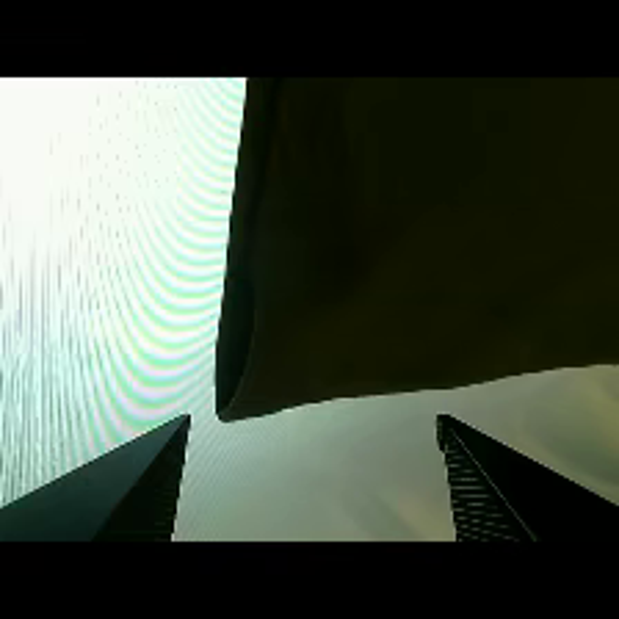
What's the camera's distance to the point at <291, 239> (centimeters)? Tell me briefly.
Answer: From where the picture was taken, the point at <291, 239> is about 18.1cm away.
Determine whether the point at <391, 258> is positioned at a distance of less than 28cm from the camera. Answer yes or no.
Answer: yes
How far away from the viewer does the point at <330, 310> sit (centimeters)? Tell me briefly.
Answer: The z-distance from the camera to the point at <330, 310> is 19.7cm.
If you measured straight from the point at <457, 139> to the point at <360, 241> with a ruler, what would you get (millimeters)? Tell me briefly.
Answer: The distance from the point at <457, 139> to the point at <360, 241> is 43mm.
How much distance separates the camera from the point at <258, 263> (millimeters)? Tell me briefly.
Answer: Measured from the camera, the point at <258, 263> is 177mm away.
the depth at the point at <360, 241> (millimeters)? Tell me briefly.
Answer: The z-distance from the camera to the point at <360, 241> is 199mm.
